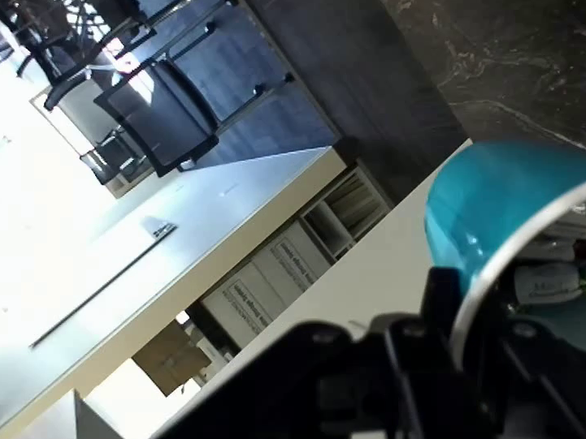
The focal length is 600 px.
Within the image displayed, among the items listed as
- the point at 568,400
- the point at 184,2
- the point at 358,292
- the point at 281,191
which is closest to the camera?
the point at 568,400

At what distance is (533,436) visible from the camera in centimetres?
10.3

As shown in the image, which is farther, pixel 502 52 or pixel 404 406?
pixel 502 52

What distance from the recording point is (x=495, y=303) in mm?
139

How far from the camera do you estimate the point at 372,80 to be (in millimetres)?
2111

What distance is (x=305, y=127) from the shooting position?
2.928m

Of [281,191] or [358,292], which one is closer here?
[358,292]

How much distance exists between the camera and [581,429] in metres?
0.086

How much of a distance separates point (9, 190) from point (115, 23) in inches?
83.16

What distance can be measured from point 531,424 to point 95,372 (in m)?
2.753

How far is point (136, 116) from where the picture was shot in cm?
320.5

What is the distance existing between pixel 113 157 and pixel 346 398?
14.555ft

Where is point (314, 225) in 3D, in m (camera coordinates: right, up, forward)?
(0.109, -0.032, 2.898)

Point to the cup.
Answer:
(504, 196)

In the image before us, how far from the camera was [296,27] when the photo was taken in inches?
92.74

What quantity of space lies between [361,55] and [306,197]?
89.8 cm

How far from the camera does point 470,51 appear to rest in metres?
0.475

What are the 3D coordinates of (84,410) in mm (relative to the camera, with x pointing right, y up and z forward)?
(-294, -272, 866)
